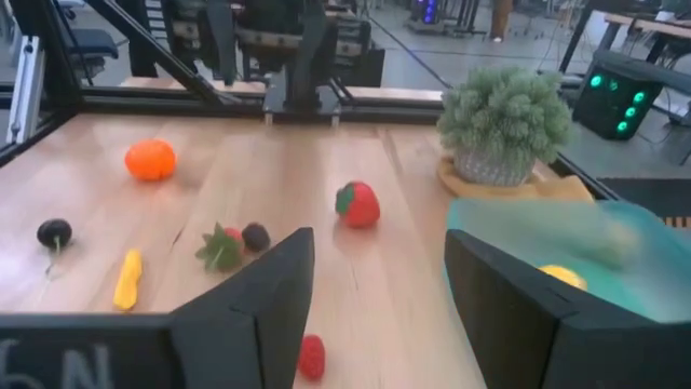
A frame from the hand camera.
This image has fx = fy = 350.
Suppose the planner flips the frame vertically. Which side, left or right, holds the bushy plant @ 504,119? Right
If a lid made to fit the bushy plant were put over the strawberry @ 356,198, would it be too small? No
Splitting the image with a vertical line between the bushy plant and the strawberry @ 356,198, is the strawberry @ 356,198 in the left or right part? Left
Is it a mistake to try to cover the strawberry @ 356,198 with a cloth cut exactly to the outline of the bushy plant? No
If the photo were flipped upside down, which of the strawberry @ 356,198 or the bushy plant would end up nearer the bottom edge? The bushy plant
